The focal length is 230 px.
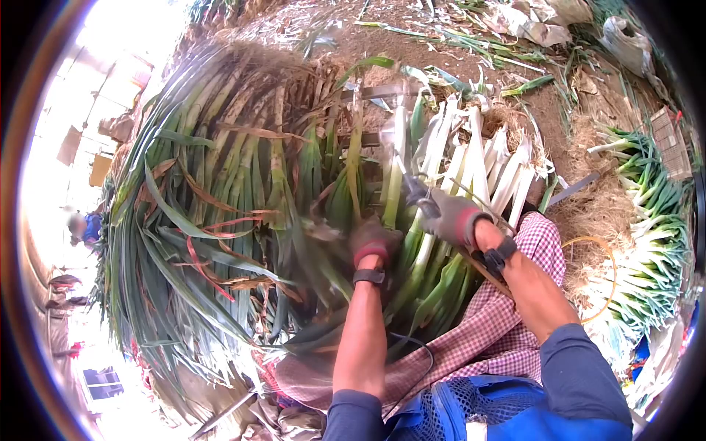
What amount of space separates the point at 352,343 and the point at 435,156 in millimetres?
442

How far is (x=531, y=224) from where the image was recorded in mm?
340

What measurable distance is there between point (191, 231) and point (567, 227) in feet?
3.891

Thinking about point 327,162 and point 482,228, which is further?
point 327,162

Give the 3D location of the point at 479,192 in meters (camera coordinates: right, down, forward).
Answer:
(0.242, -0.068, 0.442)

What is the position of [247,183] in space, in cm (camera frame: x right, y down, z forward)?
(-25.6, -8.4, 42.3)

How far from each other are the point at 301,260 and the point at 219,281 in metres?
0.200

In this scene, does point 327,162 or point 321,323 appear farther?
point 327,162

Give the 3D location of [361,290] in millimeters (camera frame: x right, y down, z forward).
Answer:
(-11, 114, 371)

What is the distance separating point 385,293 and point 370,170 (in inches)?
22.47

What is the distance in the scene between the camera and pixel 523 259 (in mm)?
277

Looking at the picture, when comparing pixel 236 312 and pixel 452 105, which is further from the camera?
pixel 452 105

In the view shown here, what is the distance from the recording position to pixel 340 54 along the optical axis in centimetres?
101.8

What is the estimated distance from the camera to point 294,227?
18.83 inches

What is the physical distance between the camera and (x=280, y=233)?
0.445 meters

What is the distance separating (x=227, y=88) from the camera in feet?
1.266

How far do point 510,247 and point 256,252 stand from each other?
0.490 meters

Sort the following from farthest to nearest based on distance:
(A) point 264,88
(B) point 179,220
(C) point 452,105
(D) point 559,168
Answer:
1. (D) point 559,168
2. (C) point 452,105
3. (A) point 264,88
4. (B) point 179,220

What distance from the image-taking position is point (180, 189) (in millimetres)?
316

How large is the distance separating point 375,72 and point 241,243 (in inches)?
38.88

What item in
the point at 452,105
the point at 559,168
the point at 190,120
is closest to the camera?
the point at 190,120

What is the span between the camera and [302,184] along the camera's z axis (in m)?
0.540

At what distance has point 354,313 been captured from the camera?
34.5 centimetres
